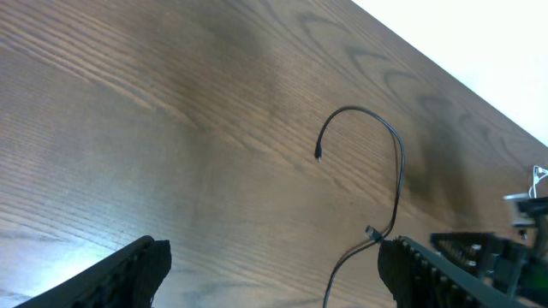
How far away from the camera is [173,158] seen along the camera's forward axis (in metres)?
0.374

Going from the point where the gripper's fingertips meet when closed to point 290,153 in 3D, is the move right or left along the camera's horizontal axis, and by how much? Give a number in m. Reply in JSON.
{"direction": "right", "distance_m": 0.024}

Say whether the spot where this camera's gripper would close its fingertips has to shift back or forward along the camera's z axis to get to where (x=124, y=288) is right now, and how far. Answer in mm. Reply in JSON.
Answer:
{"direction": "back", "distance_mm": 17}

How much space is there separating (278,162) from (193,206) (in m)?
0.142

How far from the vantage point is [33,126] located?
315 millimetres

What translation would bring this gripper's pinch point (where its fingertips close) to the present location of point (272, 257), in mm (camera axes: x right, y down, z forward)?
(-4, 123, 326)

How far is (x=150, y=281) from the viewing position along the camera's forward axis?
0.309 ft

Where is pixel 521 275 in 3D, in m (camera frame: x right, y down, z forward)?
(0.284, 0.141, 0.319)

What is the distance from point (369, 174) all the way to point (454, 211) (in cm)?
25.1

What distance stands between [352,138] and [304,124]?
10.1cm

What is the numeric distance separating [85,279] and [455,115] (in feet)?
2.423

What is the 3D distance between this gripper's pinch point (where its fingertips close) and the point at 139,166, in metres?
0.315

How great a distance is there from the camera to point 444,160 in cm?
60.6

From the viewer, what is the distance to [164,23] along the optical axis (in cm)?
38.5

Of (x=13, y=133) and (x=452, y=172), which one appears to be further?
(x=452, y=172)

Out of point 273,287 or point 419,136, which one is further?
point 419,136

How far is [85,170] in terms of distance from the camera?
332 mm

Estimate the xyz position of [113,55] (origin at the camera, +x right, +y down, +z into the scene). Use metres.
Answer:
(-0.209, -0.128, 0.354)

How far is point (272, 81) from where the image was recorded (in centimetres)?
44.7

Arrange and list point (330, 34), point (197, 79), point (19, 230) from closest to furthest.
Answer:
1. point (19, 230)
2. point (197, 79)
3. point (330, 34)

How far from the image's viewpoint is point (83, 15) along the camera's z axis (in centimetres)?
34.4

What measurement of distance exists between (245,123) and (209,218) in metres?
0.148

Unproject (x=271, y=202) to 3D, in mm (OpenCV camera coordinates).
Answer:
(-6, 73, 428)

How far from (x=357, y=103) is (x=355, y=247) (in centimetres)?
25.9

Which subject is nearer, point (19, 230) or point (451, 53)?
point (19, 230)

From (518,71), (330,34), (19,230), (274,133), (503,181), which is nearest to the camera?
(19,230)

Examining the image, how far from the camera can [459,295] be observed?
2.51 inches
